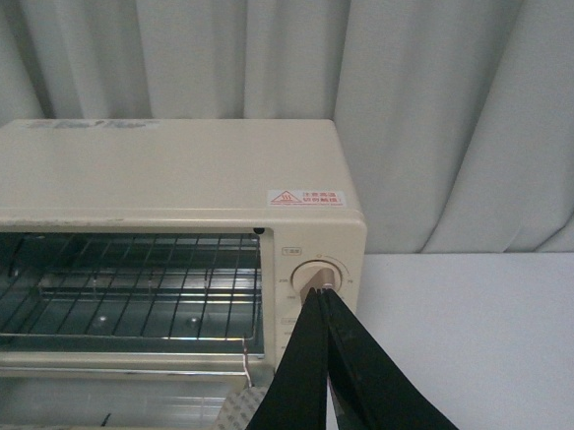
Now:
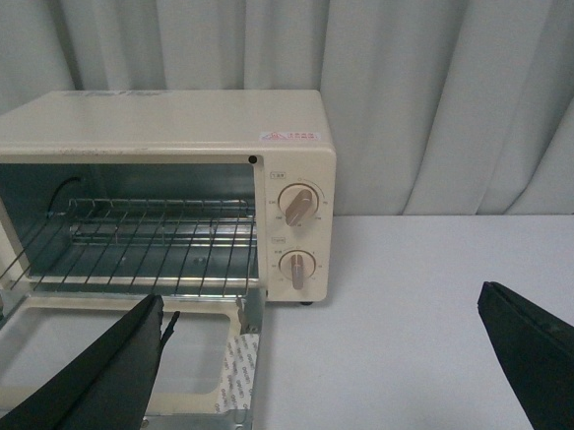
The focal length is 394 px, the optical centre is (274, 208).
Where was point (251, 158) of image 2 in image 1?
[257, 229]
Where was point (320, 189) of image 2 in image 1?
[344, 266]
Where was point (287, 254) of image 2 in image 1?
hidden
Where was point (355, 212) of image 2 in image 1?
[370, 250]
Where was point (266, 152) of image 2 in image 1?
[277, 224]
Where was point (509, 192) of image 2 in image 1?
[544, 229]
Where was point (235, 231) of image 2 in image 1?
[234, 284]
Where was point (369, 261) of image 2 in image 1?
[389, 315]
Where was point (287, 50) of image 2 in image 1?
[297, 73]
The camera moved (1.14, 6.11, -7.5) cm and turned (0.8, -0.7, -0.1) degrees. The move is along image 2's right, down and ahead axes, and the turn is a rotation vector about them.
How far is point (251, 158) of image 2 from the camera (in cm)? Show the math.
Match in image 1: (257, 229)
Lens distortion: small
Without the rotation = (257, 229) rotated by (-0.8, 0.7, 0.1) degrees = (262, 234)
Disparity in y = 234 - 158 = 76 px
Pixels from centre = 234 - 208 = 26 px
Depth = (focal length * move down - pixels from centre * move ahead) / disparity = (394 * 6.11 - 26 * (-7.5)) / 76 = (2407.34 - (-195)) / 76 = 2602.34 / 76 = 34.2 cm
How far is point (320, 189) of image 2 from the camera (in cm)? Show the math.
Match in image 1: (344, 266)
Lens distortion: small
Without the rotation = (344, 266) rotated by (-0.8, 0.7, 0.1) degrees = (349, 272)
Disparity in y = 272 - 189 = 83 px
Pixels from centre = 272 - 208 = 64 px
Depth = (focal length * move down - pixels from centre * move ahead) / disparity = (394 * 6.11 - 64 * (-7.5)) / 83 = (2407.34 - (-480)) / 83 = 2887.34 / 83 = 34.8 cm
